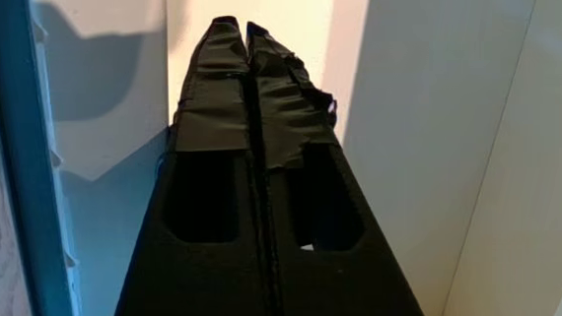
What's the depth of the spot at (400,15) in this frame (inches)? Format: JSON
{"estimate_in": 10.2}
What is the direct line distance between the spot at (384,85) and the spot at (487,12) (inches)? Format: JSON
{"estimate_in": 2.0}
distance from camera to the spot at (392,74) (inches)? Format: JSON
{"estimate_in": 10.9}
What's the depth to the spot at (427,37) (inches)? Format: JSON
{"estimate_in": 10.7}
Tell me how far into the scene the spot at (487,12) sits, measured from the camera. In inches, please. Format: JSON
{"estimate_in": 10.8}
